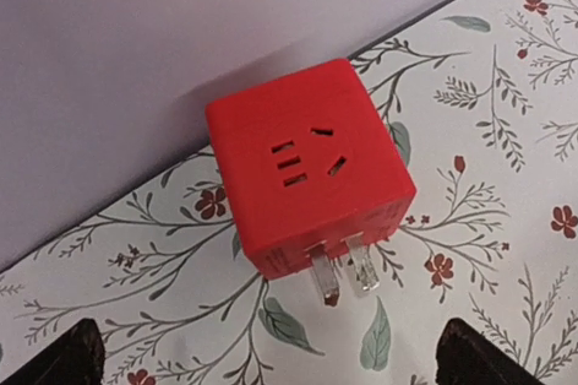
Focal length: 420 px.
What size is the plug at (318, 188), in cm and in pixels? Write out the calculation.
True size: about 6.8 cm
Edges: (280, 79), (341, 255)
Size in the image = sqrt((341 - 280)^2 + (255 - 79)^2) = 186 px
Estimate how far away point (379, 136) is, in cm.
13.6
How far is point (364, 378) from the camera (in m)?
0.150
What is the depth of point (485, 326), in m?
0.151
